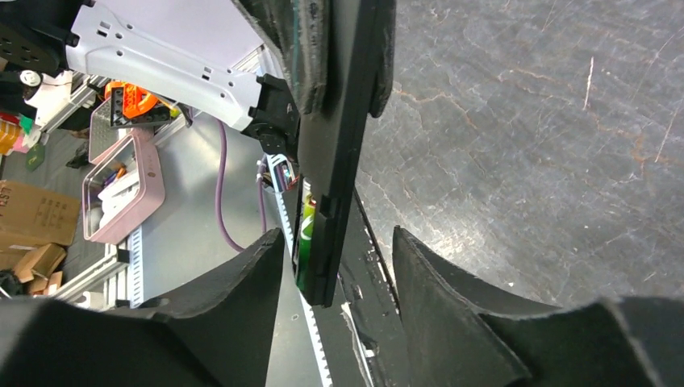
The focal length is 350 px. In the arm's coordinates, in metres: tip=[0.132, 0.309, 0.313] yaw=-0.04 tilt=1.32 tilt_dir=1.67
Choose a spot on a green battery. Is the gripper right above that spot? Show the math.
Green battery: at (310, 203)
Where the gripper would land: (337, 234)
Gap right in the image ≈ 0.004 m
Gap up in the image ≈ 0.004 m
Image right, in the arm's axes = (cos(yaw), sin(yaw)) = (cos(-0.04), sin(-0.04)) = (0.999, -0.040)
Image up, in the arm's axes = (-sin(yaw), cos(yaw)) = (0.040, 0.999)
Move = gap right · image right + gap up · image up = 0.004 · (0.999, -0.040) + 0.004 · (0.040, 0.999) = (0.004, 0.004) m
Goal = tip + move = (0.132, 0.309) + (0.004, 0.004) = (0.136, 0.313) m
Length of the move = √(0.004² + 0.004²) = 0.006 m
Lined up (within 0.02 m)? 0.006 < 0.02, so yes
